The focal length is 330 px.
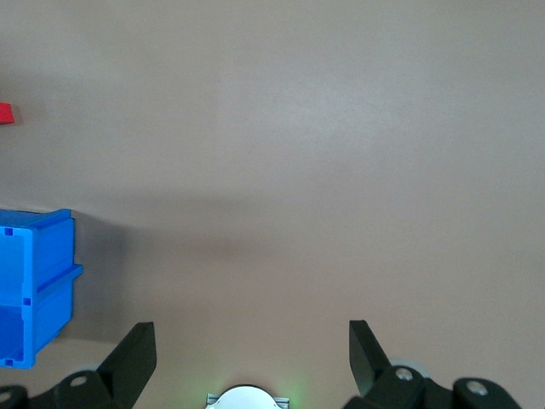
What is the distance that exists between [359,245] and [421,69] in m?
0.358

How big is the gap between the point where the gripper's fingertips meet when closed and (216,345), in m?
0.623

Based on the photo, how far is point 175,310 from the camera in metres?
0.708

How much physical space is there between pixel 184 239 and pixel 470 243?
0.590 metres

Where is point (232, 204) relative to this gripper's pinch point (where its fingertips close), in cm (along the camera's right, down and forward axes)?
(-7.3, -6.3, 49.9)

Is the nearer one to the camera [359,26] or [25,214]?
[359,26]

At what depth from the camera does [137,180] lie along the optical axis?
25.80 inches

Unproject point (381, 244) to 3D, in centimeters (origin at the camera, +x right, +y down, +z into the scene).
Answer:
(22.1, 7.9, 67.7)

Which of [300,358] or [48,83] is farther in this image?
[300,358]

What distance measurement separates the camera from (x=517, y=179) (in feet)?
2.130

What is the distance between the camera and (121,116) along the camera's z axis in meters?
0.632

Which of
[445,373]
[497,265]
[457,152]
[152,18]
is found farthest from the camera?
[445,373]

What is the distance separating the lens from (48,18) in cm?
60.0

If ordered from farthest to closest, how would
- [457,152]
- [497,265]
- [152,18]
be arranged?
1. [497,265]
2. [457,152]
3. [152,18]

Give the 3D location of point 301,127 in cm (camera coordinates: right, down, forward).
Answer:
(5.2, -15.1, 63.4)

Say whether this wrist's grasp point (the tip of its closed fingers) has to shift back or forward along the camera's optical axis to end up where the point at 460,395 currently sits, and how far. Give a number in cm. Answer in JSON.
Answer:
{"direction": "back", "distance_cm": 7.0}

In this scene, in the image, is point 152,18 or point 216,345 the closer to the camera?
point 152,18

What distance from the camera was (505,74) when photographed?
2.010 feet

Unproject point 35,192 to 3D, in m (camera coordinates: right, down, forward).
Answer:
(-0.485, -0.026, 0.661)

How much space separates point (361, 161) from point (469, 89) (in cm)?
24.2

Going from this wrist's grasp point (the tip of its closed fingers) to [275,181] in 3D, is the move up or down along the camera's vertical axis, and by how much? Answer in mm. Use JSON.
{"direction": "up", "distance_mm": 109}

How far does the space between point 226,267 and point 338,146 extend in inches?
13.11

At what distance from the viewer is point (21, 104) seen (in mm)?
629

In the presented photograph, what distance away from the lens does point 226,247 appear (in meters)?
0.681

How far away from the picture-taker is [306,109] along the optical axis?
24.70 inches

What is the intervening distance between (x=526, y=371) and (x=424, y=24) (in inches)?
30.33

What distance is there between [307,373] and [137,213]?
0.509 metres
